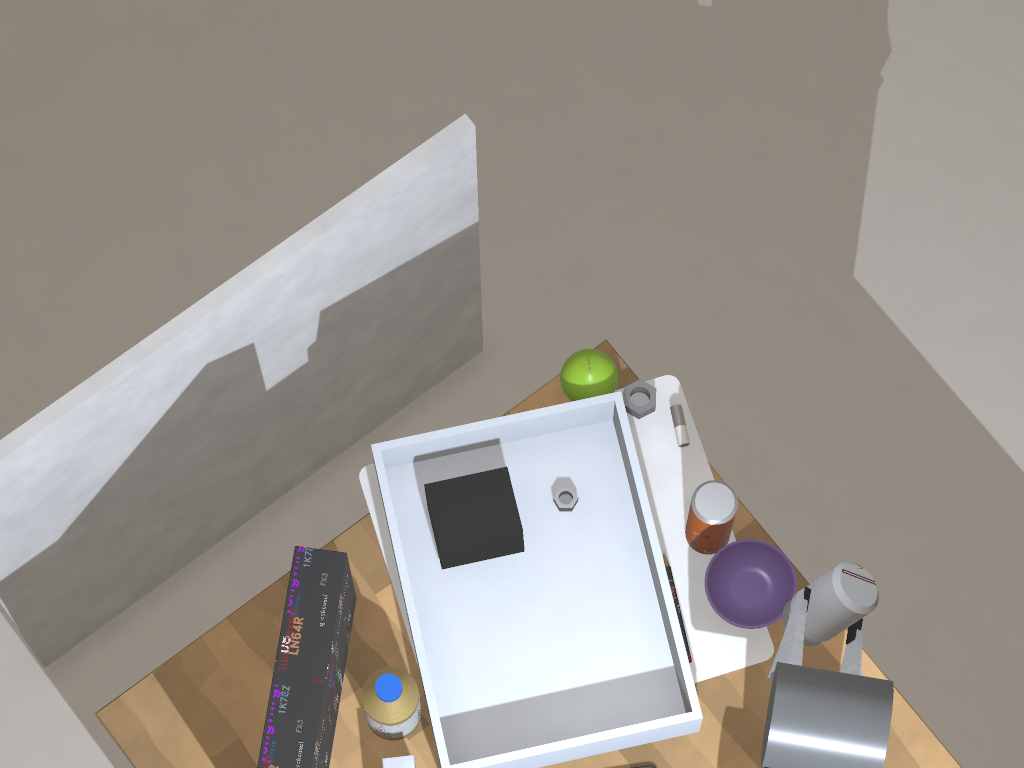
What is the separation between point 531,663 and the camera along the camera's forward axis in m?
3.267

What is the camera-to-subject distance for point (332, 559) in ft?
10.185

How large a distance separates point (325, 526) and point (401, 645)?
752 mm

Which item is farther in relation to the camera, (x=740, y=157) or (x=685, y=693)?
(x=740, y=157)

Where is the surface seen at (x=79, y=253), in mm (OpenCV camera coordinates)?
(-639, -193, 4147)

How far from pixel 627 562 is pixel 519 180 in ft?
3.360

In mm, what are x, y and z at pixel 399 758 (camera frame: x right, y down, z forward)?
(-126, 421, 3155)

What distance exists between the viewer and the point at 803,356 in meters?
4.092

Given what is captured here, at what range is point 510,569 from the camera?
3304 millimetres

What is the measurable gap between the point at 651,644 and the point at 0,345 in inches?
50.40

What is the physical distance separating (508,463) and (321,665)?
1.335 feet

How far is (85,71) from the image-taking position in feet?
13.922

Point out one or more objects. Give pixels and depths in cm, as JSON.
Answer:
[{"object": "box", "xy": [474, 517], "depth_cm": 325.3}, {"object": "nut", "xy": [563, 492], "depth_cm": 332.6}]

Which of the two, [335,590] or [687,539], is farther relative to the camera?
[687,539]

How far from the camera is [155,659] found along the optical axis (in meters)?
3.947

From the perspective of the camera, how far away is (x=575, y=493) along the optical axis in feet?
10.892

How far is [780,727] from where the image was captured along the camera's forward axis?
108.65 inches

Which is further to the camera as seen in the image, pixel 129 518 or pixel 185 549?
pixel 185 549
